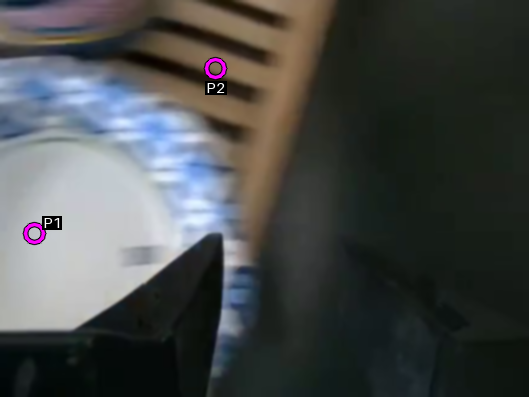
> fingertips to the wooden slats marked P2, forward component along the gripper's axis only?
Approx. 15.2 centimeters.
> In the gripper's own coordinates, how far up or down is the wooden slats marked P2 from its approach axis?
3.8 centimeters up.
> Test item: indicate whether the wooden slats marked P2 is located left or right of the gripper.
Left.
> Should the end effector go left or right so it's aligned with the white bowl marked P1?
Left.
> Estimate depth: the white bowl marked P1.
Approx. 22.1 centimeters.
